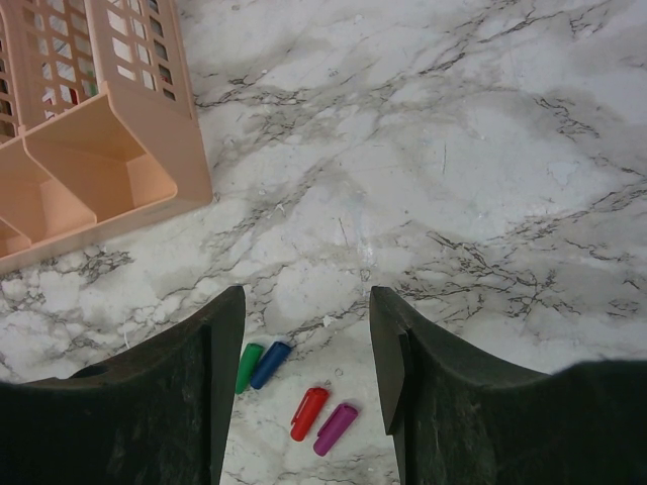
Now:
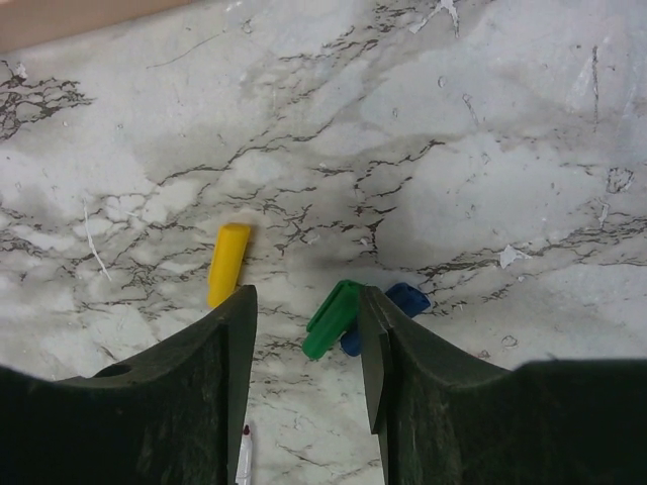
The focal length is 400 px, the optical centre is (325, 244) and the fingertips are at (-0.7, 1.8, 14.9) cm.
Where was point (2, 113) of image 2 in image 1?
[92, 270]
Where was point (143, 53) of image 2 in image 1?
[158, 236]
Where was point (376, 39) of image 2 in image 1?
[254, 223]
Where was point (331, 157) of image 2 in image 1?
[240, 277]
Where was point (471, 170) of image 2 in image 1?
[301, 277]
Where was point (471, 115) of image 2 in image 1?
[297, 251]
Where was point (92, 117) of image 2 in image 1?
[133, 268]
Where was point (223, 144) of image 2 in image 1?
[192, 276]
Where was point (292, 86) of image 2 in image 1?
[221, 246]
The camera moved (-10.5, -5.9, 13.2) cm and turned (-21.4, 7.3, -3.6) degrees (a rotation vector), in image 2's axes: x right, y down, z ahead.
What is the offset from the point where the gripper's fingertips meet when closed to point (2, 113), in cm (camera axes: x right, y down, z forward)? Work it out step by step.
Same point in image 1: (92, 270)
Lens distortion: small, but there's too little parallax to triangulate reliably
Estimated depth ≈ 18.7 cm
Right of the camera ≈ -15.3 cm
Down from the camera ≈ -6.2 cm
Offset = (right, down, depth) − fingertips = (-15.3, -6.2, 18.7) − (-0.7, 1.8, 14.9) = (-14.6, -8.0, 3.8) cm
Between the fingers? no
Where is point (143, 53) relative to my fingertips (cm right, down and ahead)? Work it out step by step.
Same point in image 1: (158, 236)
Lens distortion: small
Corrected for the turn = (158, 236) rotated by (21.4, -7.3, 3.6) degrees = (81, 57)
Disparity in x = 81 − 143 = -62 px
Pixels from centre = 81 − 325 = -244 px
Depth = (focal length × move right − pixels from centre × move ahead) ÷ disparity = (400 × (-10.5) − (-244) × 13.2) ÷ (-62) = (-4200 − (-3220.8)) ÷ (-62) = -979.2 ÷ (-62) = 15.8 cm
Right of the camera ≈ -7.3 cm
Down from the camera ≈ -7.7 cm
Offset = (right, down, depth) − fingertips = (-7.3, -7.7, 15.8) − (-0.7, 1.8, 14.9) = (-6.6, -9.5, 0.9) cm
Between the fingers? no
